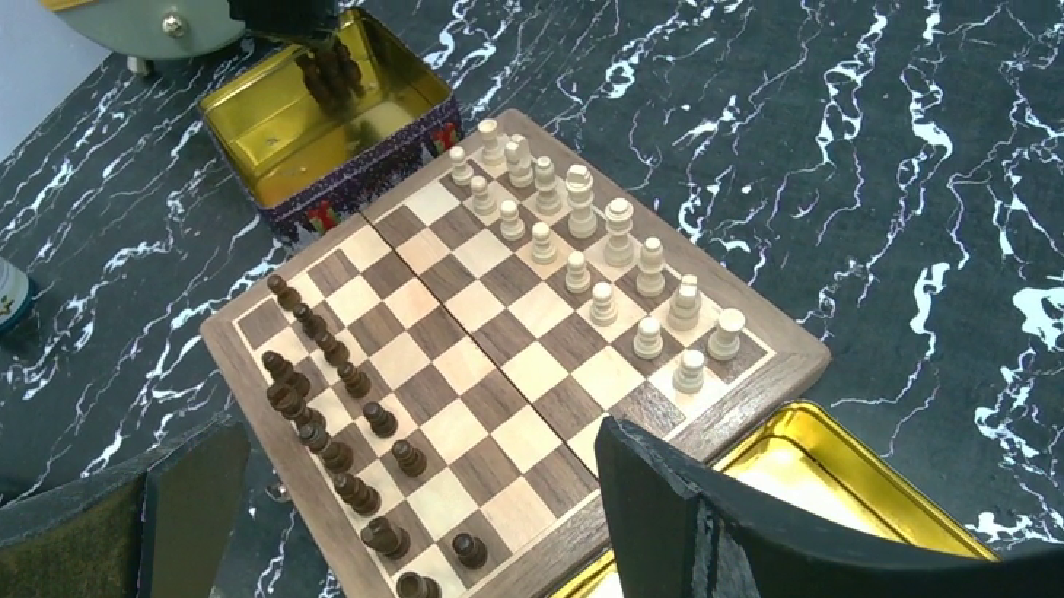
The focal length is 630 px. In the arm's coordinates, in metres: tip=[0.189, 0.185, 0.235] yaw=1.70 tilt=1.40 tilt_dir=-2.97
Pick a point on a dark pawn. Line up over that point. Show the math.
Dark pawn: pixel (416, 587)
Going straight down, the gripper lands at: (533, 582)
Gap right in the image: about -0.053 m
Gap up in the image: about -0.004 m
Image right, in the arm's axes = (cos(yaw), sin(yaw)) = (cos(1.70), sin(1.70)) = (-0.129, 0.992)
Image up, in the arm's axes = (-sin(yaw), cos(yaw)) = (-0.992, -0.129)
Move = gap right * image right + gap up * image up = -0.053 * (-0.129, 0.992) + (-0.004) * (-0.992, -0.129) = (0.011, -0.052) m
New position = tip + move = (0.189, 0.185) + (0.011, -0.052) = (0.200, 0.133) m
Length of the move = sqrt(0.011^2 + (-0.052)^2) = 0.053 m
Lined up already (within 0.02 m)? 0.053 >= 0.02, so no
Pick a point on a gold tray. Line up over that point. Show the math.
Gold tray: pixel (798, 458)
Going straight down, the gripper lands at: (533, 582)
Gap right in the image: about 0.141 m
Gap up in the image: about 0.056 m
Image right, in the arm's axes = (cos(yaw), sin(yaw)) = (cos(1.70), sin(1.70)) = (-0.129, 0.992)
Image up, in the arm's axes = (-sin(yaw), cos(yaw)) = (-0.992, -0.129)
Move = gap right * image right + gap up * image up = 0.141 * (-0.129, 0.992) + 0.056 * (-0.992, -0.129) = (-0.074, 0.133) m
New position = tip + move = (0.189, 0.185) + (-0.074, 0.133) = (0.115, 0.318) m
Length of the move = sqrt((-0.074)^2 + 0.133^2) = 0.152 m
Lined up already (within 0.02 m)? 0.152 >= 0.02, so no
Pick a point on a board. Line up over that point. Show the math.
Board: pixel (493, 368)
Going straight down, the gripper lands at: (533, 582)
Gap right in the image: about -0.014 m
Gap up in the image: about 0.123 m
Image right, in the arm's axes = (cos(yaw), sin(yaw)) = (cos(1.70), sin(1.70)) = (-0.129, 0.992)
Image up, in the arm's axes = (-sin(yaw), cos(yaw)) = (-0.992, -0.129)
Move = gap right * image right + gap up * image up = -0.014 * (-0.129, 0.992) + 0.123 * (-0.992, -0.129) = (-0.120, -0.030) m
New position = tip + move = (0.189, 0.185) + (-0.120, -0.030) = (0.069, 0.155) m
Length of the move = sqrt((-0.120)^2 + (-0.030)^2) = 0.124 m
Lined up already (within 0.02 m)? 0.124 >= 0.02, so no
